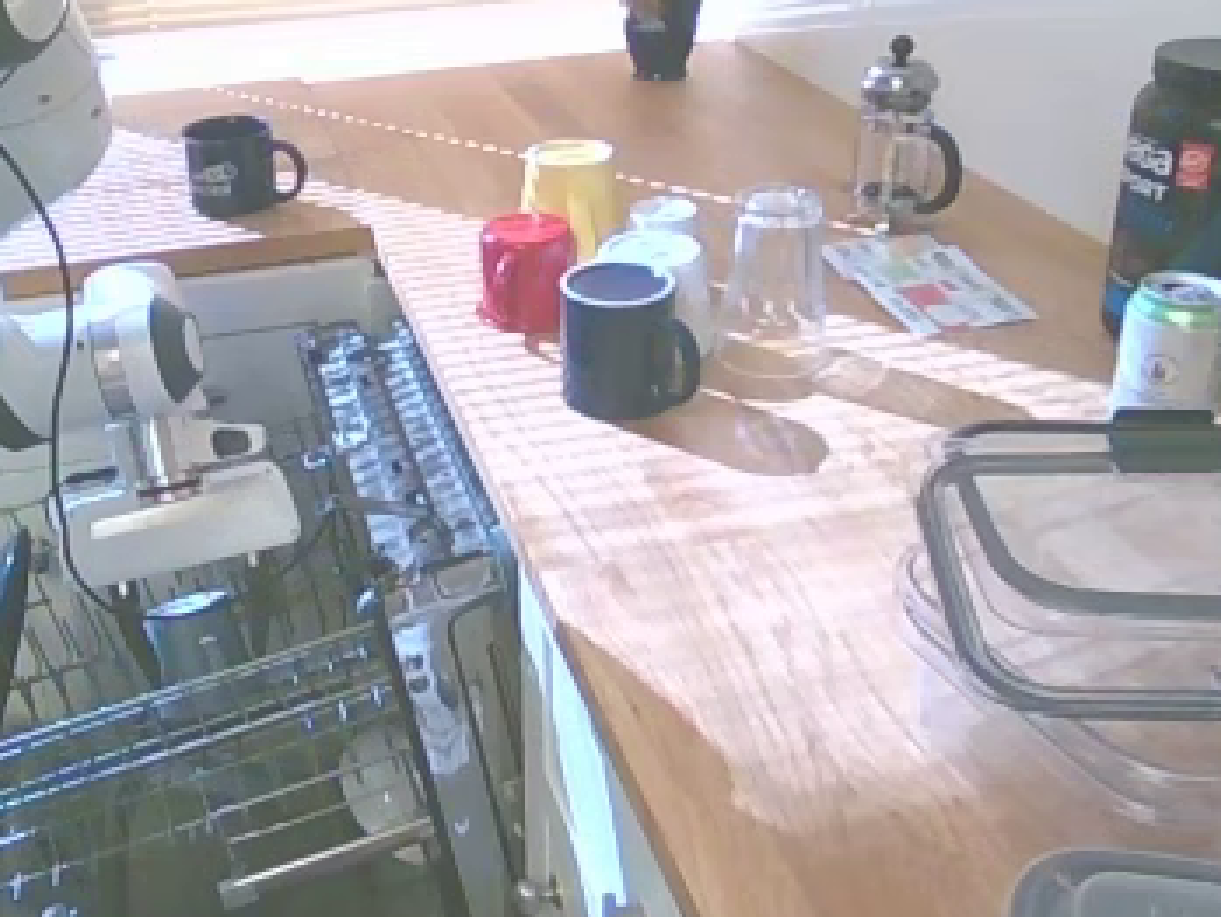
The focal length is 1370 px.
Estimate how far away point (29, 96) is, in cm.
85.7
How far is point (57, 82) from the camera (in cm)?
86.5
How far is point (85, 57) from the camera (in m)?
0.884
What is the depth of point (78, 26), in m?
0.877
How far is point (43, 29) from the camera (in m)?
0.745
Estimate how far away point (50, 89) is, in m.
0.863
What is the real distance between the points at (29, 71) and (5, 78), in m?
0.015
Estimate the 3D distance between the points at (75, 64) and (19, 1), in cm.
15.6
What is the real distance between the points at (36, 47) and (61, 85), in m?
0.122
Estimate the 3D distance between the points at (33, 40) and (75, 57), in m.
0.134
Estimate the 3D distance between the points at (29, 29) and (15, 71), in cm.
11.8
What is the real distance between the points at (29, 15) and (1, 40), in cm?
2.0
